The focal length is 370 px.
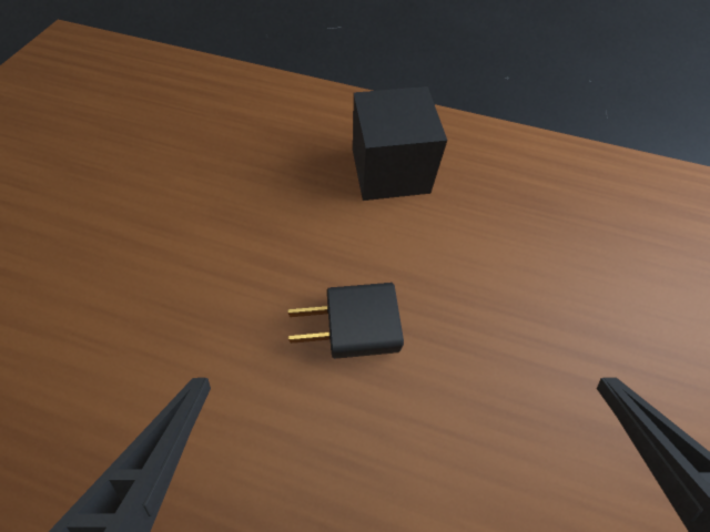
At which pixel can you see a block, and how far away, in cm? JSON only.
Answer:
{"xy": [396, 142], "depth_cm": 18.2}

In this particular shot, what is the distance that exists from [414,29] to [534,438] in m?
0.302

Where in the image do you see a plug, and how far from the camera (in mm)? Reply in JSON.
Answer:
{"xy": [357, 320], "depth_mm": 165}

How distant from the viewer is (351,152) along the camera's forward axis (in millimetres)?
234

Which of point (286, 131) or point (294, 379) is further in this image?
point (286, 131)

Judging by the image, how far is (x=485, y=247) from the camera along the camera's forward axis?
203mm

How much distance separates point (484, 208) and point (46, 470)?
9.43 inches

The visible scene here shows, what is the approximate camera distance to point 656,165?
23.4 centimetres

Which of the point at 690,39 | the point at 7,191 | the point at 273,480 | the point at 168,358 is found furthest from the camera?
the point at 690,39

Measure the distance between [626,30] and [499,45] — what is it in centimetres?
11.2

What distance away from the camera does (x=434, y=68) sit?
276mm

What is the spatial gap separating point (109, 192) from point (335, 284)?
145 mm

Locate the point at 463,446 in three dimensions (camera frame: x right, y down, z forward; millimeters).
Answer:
(46, 76, 156)

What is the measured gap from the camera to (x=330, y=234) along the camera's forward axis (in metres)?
0.205

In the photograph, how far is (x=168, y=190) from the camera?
217 mm

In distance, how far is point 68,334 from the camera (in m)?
0.175

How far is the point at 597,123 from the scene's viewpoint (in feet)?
0.825

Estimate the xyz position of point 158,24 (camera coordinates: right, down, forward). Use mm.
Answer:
(-157, -192, 295)

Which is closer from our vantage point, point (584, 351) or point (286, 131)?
point (584, 351)
